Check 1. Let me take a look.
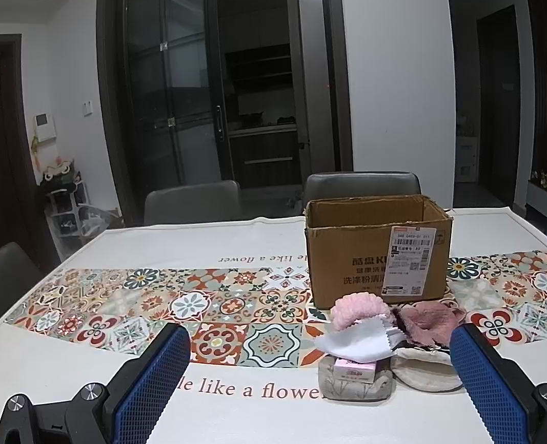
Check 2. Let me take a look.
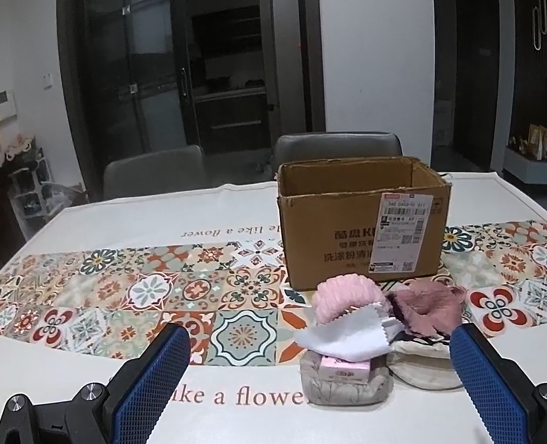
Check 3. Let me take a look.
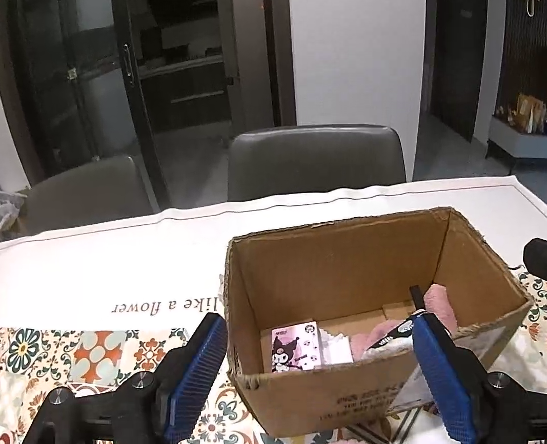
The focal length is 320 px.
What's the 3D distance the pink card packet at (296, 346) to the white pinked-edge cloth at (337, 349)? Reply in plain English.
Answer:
They're about 0.052 metres apart.
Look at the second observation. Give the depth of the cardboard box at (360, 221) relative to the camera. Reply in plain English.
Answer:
0.394 metres, roughly.
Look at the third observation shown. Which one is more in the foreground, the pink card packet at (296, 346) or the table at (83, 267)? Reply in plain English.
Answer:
Looks like the pink card packet.
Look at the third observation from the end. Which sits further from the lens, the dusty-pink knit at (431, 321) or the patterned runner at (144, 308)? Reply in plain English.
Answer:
The patterned runner is further.
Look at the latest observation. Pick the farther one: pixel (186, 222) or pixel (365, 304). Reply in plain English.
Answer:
Looks like pixel (186, 222).
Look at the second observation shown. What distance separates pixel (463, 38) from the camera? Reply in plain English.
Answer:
Estimated at 2.567 metres.
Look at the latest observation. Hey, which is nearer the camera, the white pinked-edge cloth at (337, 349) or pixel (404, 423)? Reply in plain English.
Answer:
The nearer one is pixel (404, 423).
